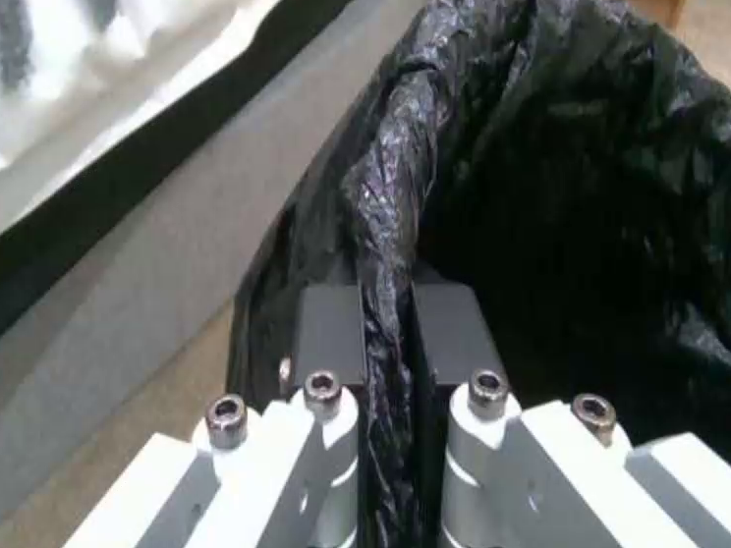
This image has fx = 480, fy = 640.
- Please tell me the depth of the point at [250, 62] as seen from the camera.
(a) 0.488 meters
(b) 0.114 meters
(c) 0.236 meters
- a
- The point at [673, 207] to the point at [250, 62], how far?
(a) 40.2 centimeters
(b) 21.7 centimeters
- a
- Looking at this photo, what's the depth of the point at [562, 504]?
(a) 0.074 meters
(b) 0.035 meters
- a
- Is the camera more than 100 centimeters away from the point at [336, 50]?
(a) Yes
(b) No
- b
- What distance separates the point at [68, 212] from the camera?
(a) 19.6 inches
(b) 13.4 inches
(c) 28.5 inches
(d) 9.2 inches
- b
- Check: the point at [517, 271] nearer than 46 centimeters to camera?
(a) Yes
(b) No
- a
